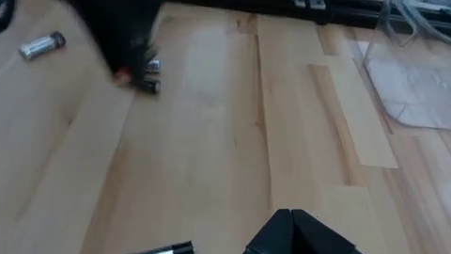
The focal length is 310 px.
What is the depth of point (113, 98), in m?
0.311
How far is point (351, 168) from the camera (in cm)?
29.7
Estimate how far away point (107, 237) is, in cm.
21.8
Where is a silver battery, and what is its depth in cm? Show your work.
Position in the image: (53, 41)
Edges: (21, 55), (63, 37)
Apparent span = √((63 - 21)² + (55 - 37)²) = 46 px
Actual span ≈ 4.9 cm
Depth = focal length · actual span / apparent span = 310 · 4.9 / 46 = 33.0 cm
